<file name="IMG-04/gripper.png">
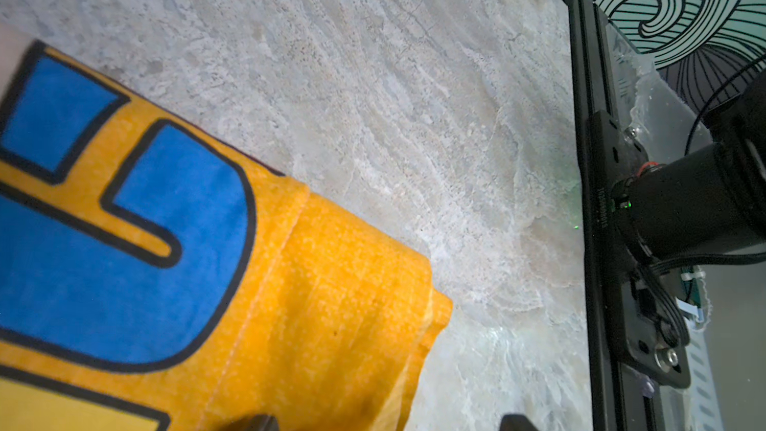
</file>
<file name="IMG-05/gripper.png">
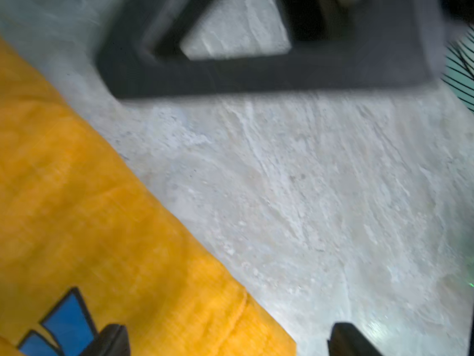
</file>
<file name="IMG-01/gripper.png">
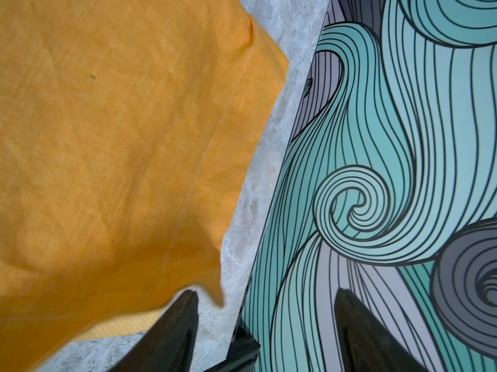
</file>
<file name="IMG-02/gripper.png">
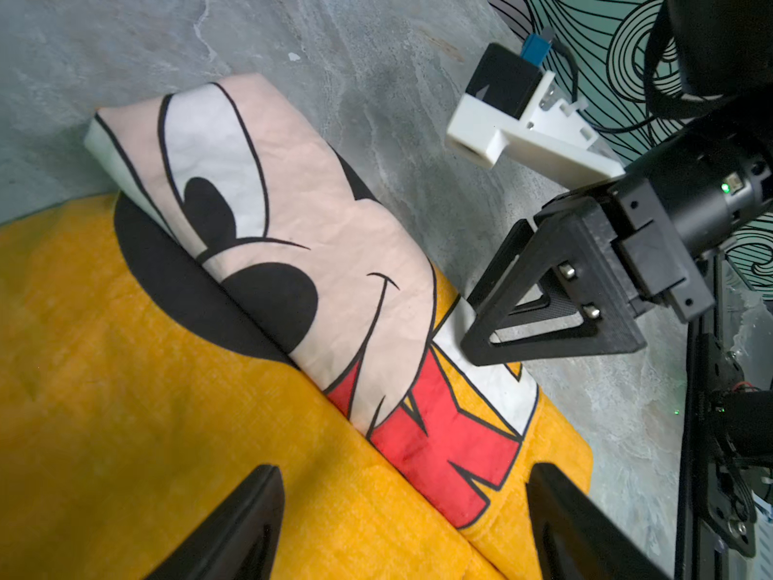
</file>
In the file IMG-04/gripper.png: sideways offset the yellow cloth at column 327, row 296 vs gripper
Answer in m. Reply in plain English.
0.017 m to the left to line up with the yellow cloth at column 327, row 296.
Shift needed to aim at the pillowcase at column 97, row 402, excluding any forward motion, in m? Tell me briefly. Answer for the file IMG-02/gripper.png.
Roughly 0.114 m to the left and 0.000 m up.
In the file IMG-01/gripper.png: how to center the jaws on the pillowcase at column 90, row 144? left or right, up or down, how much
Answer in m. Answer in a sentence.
The move is 0.106 m to the left and 0.051 m up.
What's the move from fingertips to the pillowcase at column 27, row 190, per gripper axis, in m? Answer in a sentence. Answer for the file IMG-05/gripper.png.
The move is 0.100 m to the left, 0.018 m up and 0.059 m forward.
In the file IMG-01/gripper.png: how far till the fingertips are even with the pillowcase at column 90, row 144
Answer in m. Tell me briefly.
0.060 m forward.
